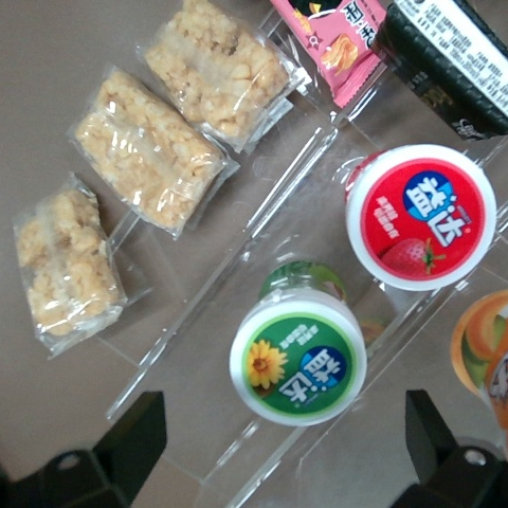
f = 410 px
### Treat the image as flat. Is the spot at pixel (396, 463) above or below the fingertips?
below

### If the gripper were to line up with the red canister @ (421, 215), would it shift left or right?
right

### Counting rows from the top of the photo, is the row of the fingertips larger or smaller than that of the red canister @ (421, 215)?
larger

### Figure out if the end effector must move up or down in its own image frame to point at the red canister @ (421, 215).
up

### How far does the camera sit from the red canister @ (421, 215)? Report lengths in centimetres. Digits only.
14.9

